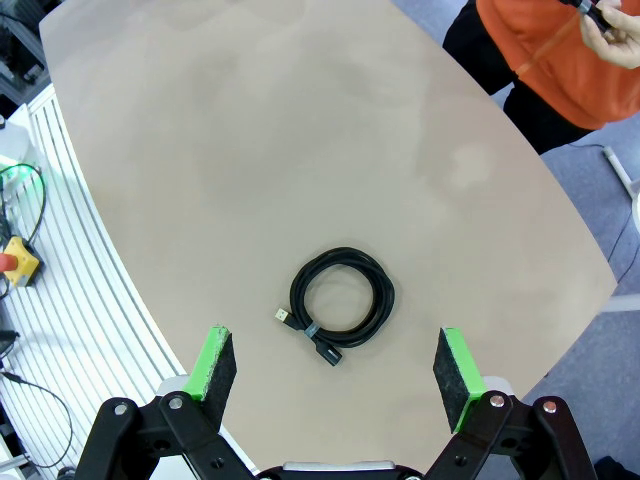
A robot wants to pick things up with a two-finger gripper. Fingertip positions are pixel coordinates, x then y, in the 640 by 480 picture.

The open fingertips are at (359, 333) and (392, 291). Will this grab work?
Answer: No

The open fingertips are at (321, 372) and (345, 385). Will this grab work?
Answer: No

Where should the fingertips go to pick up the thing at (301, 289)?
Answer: [[360, 313], [383, 328]]

